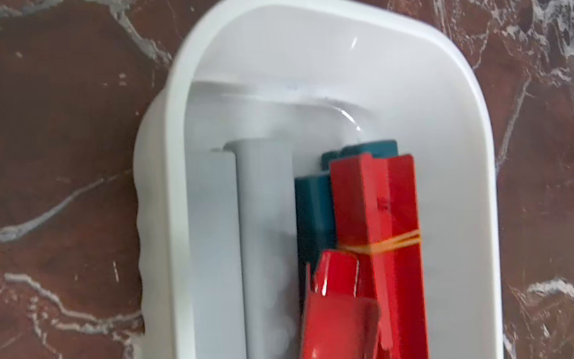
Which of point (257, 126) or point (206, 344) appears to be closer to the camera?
point (206, 344)

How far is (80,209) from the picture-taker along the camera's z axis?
6.60 inches

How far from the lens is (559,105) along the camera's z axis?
426 mm

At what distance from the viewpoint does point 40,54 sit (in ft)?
0.542

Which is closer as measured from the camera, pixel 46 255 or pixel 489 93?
pixel 46 255

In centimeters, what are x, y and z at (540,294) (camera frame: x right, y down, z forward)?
(20.5, 9.0, 38.6)

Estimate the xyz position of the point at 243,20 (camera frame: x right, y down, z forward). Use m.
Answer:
(-0.015, -0.047, 0.151)

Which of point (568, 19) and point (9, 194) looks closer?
point (9, 194)

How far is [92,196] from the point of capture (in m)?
0.171

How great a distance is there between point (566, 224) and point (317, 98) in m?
0.297

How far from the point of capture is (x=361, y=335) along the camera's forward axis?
0.159m

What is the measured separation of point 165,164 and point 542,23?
0.393 metres

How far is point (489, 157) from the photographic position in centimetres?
22.2

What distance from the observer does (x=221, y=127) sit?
0.209 metres

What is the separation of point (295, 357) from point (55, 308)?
0.317 feet

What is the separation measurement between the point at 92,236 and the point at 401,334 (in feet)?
0.453

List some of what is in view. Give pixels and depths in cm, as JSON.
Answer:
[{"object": "white storage box", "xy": [322, 9], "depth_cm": 16.6}]

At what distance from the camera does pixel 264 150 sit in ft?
0.582
